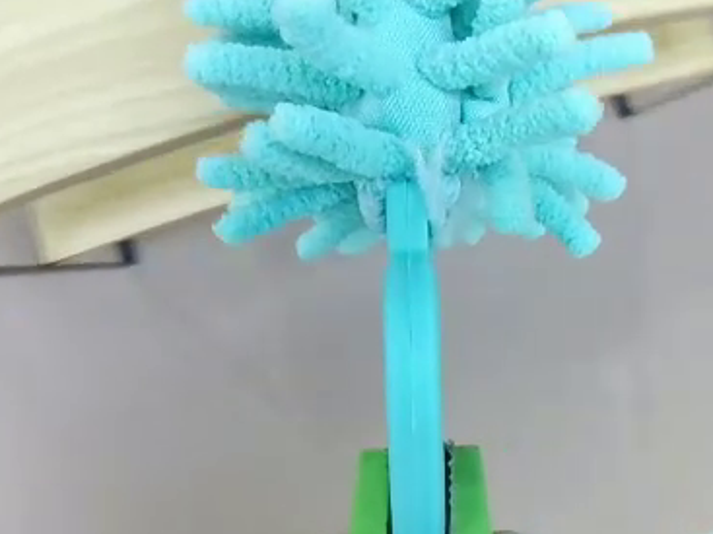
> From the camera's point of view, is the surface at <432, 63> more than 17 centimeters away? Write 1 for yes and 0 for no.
0
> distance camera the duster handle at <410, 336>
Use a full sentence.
The depth of the duster handle at <410, 336> is 11.7 centimeters.
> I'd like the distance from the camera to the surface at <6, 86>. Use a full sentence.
The scene depth at the surface at <6, 86> is 16.9 centimeters.
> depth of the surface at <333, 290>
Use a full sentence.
Judging by eye, the surface at <333, 290> is 51.7 centimeters from the camera.
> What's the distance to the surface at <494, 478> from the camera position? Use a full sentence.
The surface at <494, 478> sits 52.6 centimeters from the camera.
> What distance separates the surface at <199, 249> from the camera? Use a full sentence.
The surface at <199, 249> lies at roughly 51.2 centimeters from the camera.
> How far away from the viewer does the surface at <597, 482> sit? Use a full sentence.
Judging by eye, the surface at <597, 482> is 53.0 centimeters from the camera.
